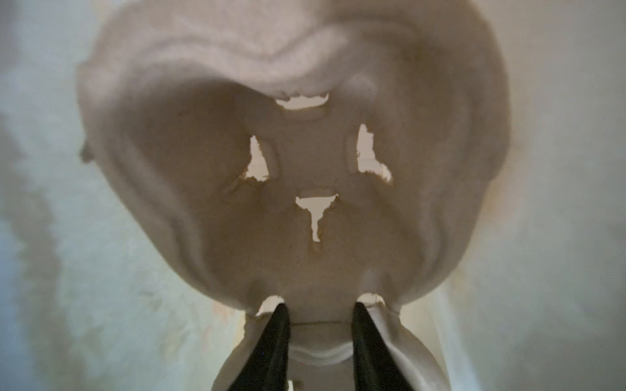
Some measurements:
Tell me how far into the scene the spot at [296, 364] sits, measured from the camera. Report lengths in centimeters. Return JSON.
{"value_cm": 8.9}
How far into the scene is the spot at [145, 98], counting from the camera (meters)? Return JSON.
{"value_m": 0.054}
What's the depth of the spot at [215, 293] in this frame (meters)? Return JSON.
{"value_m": 0.085}
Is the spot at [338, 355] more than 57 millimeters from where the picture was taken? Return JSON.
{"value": true}
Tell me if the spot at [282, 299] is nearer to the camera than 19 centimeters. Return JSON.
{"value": true}
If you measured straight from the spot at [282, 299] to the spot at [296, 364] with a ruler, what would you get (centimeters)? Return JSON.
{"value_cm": 2.7}
